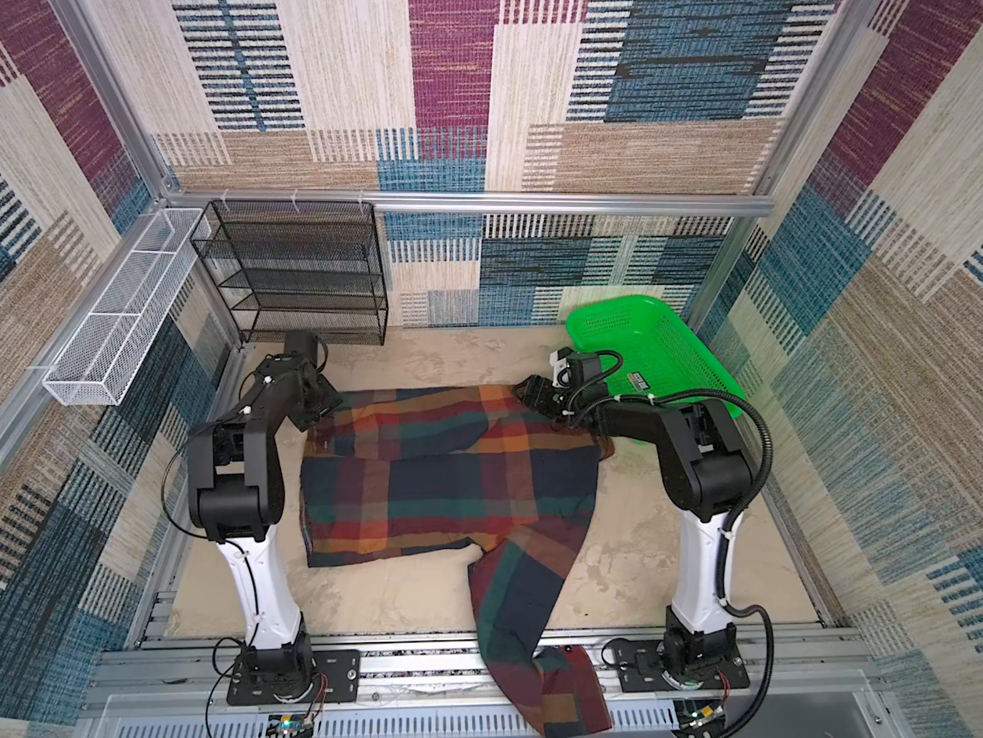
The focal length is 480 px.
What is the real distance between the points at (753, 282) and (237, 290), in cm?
118.6
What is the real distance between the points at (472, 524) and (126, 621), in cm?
63.1
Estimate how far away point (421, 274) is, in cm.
115.0
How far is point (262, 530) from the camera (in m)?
0.552
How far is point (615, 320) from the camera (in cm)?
119.0
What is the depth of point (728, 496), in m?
0.575
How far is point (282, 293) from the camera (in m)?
1.185
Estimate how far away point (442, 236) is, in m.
1.073
